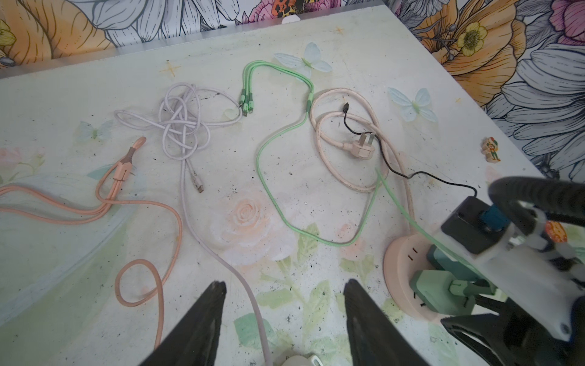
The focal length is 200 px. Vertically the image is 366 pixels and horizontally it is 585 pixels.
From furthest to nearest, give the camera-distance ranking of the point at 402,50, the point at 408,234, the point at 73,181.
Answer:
the point at 402,50 → the point at 408,234 → the point at 73,181

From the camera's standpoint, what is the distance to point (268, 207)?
29.1 centimetres

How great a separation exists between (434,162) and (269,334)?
379 millimetres

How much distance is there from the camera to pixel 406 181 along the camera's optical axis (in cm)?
35.0

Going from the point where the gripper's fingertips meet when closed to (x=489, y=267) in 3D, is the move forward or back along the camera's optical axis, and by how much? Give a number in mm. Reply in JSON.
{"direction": "forward", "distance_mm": 62}

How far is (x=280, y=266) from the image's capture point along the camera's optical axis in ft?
0.870

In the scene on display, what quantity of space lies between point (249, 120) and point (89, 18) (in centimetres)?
28.8

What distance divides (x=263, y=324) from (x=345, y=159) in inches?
9.81

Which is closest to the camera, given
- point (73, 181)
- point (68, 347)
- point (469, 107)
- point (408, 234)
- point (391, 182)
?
point (68, 347)

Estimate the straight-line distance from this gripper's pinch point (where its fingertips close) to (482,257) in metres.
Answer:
0.168

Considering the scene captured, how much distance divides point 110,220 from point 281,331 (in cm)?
24.1

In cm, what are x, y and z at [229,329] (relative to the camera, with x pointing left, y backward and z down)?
(6.2, -23.1, 16.1)

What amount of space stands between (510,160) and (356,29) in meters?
0.422

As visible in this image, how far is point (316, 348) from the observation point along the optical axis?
23.9 centimetres

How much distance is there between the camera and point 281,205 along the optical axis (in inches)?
11.63

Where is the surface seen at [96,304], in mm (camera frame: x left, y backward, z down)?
(200, -218, 128)

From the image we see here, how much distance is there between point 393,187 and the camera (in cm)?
34.2

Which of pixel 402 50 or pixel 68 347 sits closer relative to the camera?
pixel 68 347

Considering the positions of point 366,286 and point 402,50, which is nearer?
point 366,286

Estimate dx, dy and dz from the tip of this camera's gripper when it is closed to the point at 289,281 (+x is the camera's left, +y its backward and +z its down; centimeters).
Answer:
(-0.6, -16.6, 7.4)

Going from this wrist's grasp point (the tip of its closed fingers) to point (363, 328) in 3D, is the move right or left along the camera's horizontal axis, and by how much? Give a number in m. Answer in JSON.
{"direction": "right", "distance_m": 0.030}

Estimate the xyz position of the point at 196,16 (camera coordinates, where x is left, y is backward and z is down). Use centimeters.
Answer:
(17.2, -39.6, -28.8)

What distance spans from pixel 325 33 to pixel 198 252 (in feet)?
1.596

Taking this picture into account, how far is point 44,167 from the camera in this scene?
25.9cm

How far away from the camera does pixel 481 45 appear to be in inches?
19.13

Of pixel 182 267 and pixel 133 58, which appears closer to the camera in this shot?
pixel 182 267

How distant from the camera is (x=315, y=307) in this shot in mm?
255
